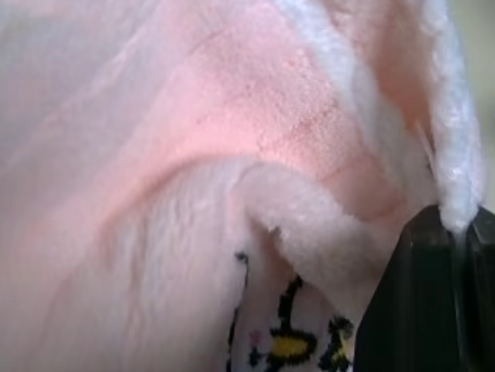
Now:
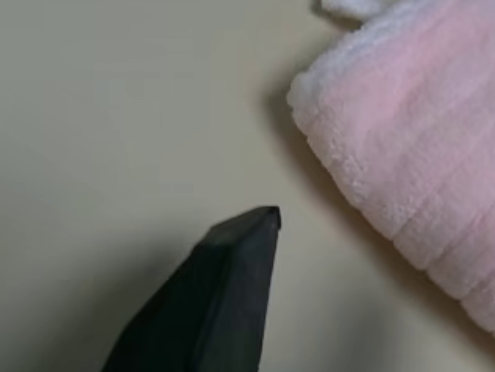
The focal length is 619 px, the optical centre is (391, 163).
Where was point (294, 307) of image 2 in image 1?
out of view
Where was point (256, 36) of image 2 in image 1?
out of view
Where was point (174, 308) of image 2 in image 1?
on the gripper
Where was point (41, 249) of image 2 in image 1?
out of view
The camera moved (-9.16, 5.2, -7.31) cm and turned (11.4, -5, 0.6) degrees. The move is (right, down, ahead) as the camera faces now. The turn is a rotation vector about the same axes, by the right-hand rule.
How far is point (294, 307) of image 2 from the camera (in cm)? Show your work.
Match in image 1: out of view, so can't triangulate
Depth ≈ 15.8 cm
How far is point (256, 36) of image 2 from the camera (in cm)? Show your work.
Match in image 1: out of view, so can't triangulate
Depth ≈ 19.7 cm
